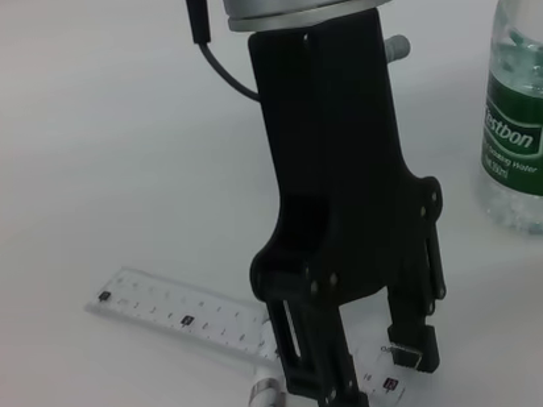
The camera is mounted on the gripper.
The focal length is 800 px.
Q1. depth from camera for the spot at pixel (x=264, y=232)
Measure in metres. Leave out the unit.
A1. 0.413

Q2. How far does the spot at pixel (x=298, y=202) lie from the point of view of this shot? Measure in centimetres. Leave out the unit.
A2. 25.4

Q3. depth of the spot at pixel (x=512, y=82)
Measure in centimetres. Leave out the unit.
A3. 34.8

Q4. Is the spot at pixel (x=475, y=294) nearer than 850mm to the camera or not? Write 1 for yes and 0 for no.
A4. 1

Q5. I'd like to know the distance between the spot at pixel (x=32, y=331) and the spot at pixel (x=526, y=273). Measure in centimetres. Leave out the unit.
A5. 23.1

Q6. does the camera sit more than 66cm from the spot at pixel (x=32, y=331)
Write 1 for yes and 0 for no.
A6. 0

